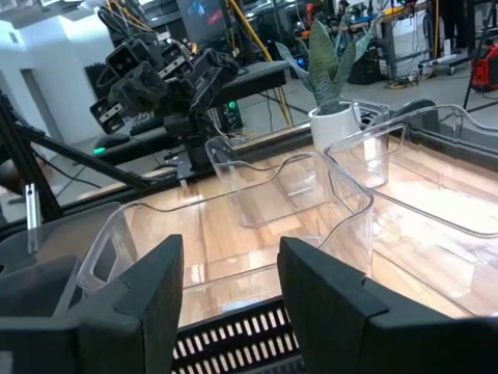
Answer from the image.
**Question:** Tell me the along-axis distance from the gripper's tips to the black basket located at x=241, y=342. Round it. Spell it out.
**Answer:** Eleven centimetres.

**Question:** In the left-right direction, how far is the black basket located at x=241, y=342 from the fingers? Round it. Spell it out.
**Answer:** Right two centimetres.

